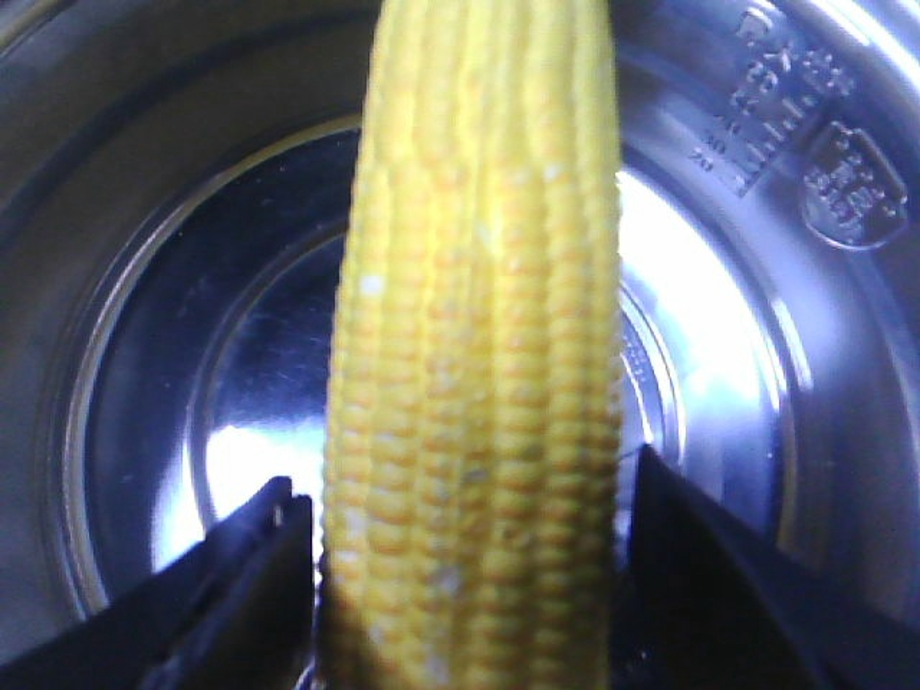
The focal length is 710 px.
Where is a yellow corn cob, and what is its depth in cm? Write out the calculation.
Pixel: (475, 406)
Edge pixels: (333, 340), (618, 350)
Size in pixels = √((618 - 333)² + (350 - 340)²) = 285 px
Physical size ≈ 4.1 cm
Depth = focal length × physical size / size in pixels = 710 × 4.1 / 285 = 10.2 cm
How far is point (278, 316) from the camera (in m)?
0.208
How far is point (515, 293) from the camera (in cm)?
9.4
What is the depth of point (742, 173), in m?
0.169
